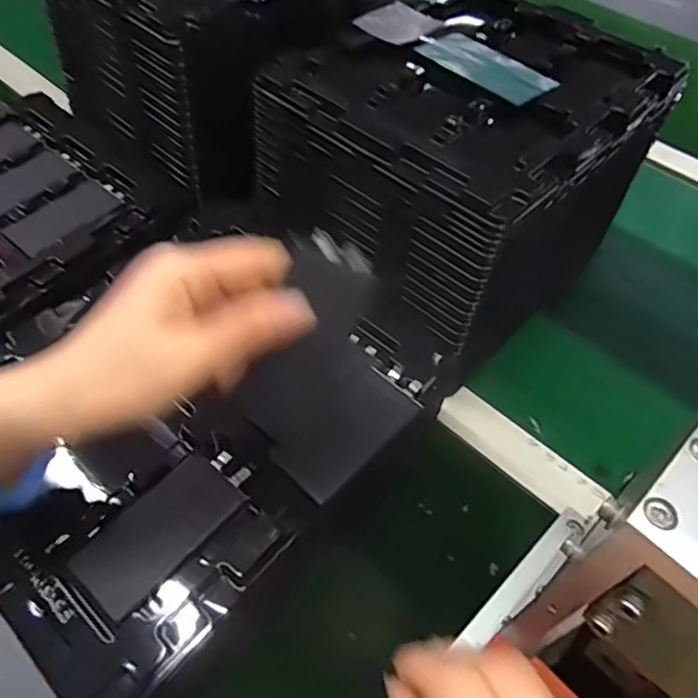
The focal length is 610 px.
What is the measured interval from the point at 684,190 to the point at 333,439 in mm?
484

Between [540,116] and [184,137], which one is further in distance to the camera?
[184,137]

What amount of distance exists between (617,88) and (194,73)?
0.32 m

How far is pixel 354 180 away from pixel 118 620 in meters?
0.30

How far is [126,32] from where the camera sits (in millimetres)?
477

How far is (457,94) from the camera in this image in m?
0.43

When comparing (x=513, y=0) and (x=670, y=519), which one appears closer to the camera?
(x=670, y=519)

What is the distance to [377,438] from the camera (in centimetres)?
34.8

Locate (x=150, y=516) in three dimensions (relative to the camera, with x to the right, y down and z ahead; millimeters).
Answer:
(-107, 90, 330)

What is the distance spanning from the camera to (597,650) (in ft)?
0.88

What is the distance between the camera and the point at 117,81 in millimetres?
518

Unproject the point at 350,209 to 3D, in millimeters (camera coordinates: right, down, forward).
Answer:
(1, -102, 441)

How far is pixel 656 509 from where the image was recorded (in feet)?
0.61

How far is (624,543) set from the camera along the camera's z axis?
19.1 cm

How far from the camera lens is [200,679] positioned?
14.59 inches

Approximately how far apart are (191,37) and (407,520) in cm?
39.1

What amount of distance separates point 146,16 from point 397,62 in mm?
196

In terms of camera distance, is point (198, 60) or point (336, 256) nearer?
point (336, 256)

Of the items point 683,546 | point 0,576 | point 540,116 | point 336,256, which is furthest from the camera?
point 540,116

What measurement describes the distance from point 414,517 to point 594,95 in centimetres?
32.7

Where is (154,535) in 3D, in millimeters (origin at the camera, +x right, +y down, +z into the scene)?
(-102, 98, 323)

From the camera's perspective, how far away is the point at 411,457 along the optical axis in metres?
0.45

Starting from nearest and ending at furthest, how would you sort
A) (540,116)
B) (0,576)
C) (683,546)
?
(683,546), (0,576), (540,116)
